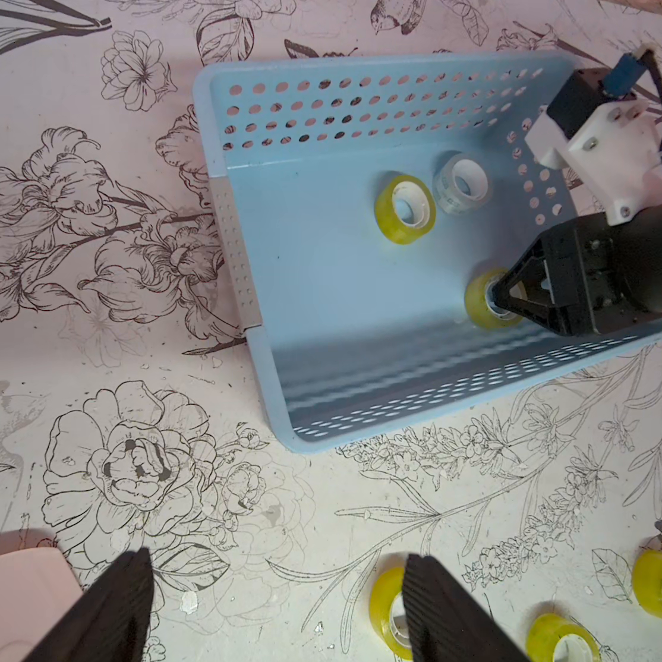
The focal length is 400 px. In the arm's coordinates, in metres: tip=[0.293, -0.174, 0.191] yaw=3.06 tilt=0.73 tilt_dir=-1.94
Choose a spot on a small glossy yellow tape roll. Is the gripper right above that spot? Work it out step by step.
Small glossy yellow tape roll: at (408, 189)
Going straight down, the gripper lands at: (213, 495)
Error right in the image ≈ 0.144 m
Error up in the image ≈ 0.216 m
Image right, in the arm's axes = (cos(yaw), sin(yaw)) = (cos(3.06), sin(3.06)) = (-0.997, 0.082)
Image up, in the arm's axes = (-sin(yaw), cos(yaw)) = (-0.082, -0.997)
Move = error right × image right + error up × image up = 0.144 × (-0.997, 0.082) + 0.216 × (-0.082, -0.997) = (-0.161, -0.204) m
Goal = tip + move = (0.293, -0.174) + (-0.161, -0.204) = (0.132, -0.378) m
Length of the move = √((-0.161)² + (-0.204)²) = 0.260 m
Lined up (within 0.02 m)? 0.260 ≥ 0.02, so no
